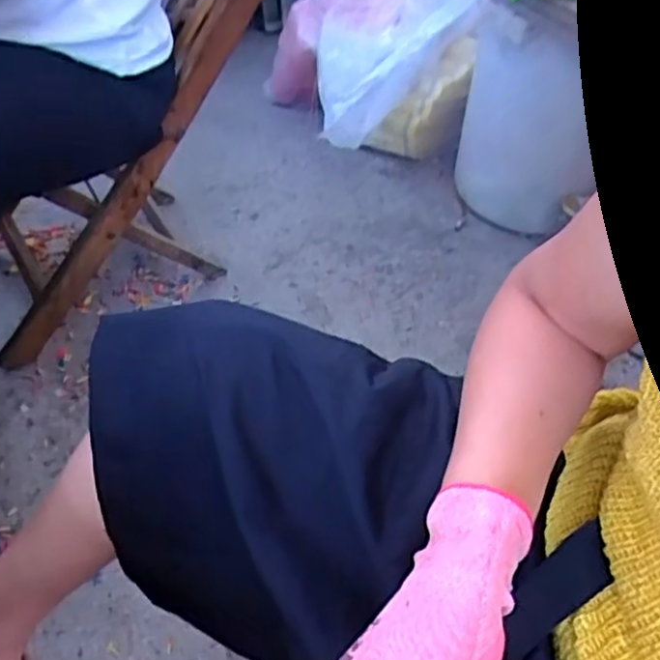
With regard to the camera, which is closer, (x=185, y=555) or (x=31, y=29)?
(x=185, y=555)

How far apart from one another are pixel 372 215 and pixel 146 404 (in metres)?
0.983

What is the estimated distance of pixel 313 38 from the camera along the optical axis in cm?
148.0

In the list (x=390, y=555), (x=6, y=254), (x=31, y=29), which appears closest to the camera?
(x=390, y=555)

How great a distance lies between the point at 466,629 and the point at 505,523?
0.056 meters

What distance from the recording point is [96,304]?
4.038 ft

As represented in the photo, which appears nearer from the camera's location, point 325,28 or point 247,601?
point 247,601

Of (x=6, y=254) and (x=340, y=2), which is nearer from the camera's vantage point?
(x=6, y=254)

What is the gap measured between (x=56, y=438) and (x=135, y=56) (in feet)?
1.845

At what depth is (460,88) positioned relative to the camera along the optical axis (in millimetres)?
1511

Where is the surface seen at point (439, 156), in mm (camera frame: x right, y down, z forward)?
(243, -387, 1588)

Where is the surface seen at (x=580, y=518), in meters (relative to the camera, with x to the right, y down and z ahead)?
(0.150, 0.113, 0.431)

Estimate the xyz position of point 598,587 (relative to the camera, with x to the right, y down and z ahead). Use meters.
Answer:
(0.147, 0.140, 0.394)

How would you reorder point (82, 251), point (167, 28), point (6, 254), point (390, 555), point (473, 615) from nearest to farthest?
point (473, 615)
point (390, 555)
point (167, 28)
point (82, 251)
point (6, 254)

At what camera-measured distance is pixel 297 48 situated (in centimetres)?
155.1

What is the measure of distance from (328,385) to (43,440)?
73.2 centimetres

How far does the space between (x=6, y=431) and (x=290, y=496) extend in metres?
0.733

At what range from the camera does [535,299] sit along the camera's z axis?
16.56 inches

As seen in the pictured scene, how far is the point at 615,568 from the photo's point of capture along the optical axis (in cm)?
37.5

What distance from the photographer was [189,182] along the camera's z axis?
4.680ft

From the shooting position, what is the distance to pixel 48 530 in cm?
60.1

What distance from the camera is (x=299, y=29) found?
5.014 ft

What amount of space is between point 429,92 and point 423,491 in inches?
46.07
